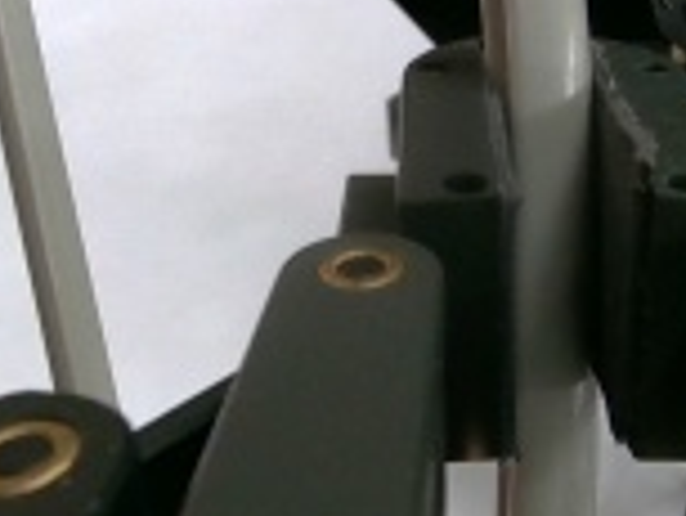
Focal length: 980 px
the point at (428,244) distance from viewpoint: 0.085 metres
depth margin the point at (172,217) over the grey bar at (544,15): 0.303 metres
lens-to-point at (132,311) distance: 0.363 metres
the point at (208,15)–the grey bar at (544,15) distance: 0.423 metres
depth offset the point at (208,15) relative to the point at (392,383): 0.434 metres
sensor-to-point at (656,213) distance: 0.081 metres
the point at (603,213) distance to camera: 0.098 metres
